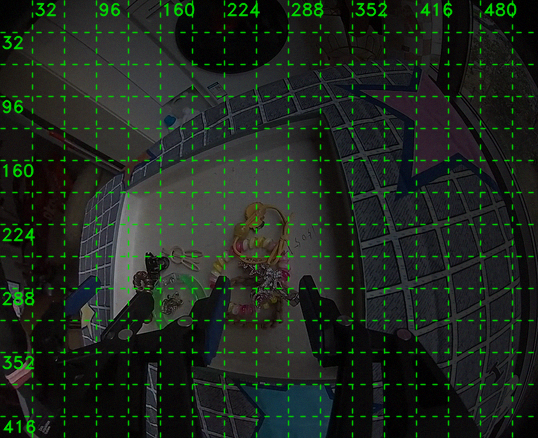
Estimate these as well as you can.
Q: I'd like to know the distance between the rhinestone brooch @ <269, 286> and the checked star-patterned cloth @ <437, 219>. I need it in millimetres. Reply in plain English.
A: Roughly 148 mm in a straight line.
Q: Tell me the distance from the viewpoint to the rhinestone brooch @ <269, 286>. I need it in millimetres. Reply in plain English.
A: 145 mm.
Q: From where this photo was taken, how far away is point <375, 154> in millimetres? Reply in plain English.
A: The depth is 159 mm.
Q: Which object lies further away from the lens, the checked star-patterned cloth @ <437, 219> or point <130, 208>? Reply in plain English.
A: Point <130, 208>, it's more distant.
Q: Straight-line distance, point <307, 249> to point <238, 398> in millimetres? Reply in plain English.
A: Roughly 159 mm.
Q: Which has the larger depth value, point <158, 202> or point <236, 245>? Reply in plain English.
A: The more distant is point <158, 202>.
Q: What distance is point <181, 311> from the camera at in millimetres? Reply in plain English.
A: Estimated at 195 mm.
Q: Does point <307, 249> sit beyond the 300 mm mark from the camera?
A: No
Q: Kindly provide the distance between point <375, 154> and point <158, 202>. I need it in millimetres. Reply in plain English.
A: approx 266 mm
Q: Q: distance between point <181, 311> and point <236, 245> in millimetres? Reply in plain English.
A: That's roughly 99 mm.
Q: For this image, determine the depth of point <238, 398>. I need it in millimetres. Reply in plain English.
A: Maybe 151 mm.
